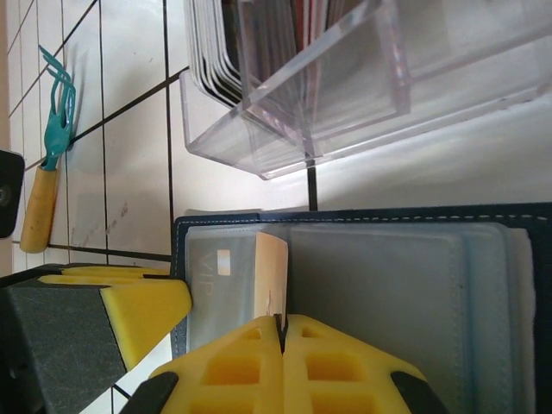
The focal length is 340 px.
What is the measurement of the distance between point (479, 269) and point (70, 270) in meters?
0.176

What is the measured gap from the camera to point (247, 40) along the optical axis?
0.229ft

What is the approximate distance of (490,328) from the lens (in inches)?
3.12

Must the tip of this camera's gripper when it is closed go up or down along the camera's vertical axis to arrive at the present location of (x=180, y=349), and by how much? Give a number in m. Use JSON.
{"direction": "down", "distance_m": 0.037}

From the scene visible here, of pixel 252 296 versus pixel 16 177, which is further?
pixel 16 177

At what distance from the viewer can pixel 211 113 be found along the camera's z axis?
163 mm

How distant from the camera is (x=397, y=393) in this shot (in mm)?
56

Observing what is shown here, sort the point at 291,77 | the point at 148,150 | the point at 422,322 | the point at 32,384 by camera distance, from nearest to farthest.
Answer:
the point at 291,77 < the point at 422,322 < the point at 32,384 < the point at 148,150

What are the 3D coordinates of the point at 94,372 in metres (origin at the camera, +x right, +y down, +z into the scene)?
(-0.072, 0.064, 0.134)

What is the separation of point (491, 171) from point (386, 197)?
2.8 centimetres

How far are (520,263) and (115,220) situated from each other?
0.800ft

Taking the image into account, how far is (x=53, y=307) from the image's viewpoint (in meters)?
0.131

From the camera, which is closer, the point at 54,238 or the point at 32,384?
the point at 32,384

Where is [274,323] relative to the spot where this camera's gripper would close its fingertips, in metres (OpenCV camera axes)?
(-0.002, -0.007, -0.009)

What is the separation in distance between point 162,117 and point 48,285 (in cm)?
10.7

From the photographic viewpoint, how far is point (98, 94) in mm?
267

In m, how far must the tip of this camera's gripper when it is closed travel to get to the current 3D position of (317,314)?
0.025

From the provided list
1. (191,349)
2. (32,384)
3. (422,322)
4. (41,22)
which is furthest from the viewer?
(41,22)

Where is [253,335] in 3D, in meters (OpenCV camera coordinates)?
(-0.005, 0.029, 0.079)

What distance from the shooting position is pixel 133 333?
138 millimetres

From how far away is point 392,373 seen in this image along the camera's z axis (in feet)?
0.203

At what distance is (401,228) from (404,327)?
0.089ft

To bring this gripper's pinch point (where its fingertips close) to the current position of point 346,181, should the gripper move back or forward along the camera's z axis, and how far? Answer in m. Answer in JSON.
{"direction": "forward", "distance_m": 0.019}

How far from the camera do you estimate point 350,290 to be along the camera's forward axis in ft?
0.347

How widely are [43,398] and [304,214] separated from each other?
0.406ft

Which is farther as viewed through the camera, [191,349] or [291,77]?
[191,349]

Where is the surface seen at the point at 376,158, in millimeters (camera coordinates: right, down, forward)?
(31, -16, 104)
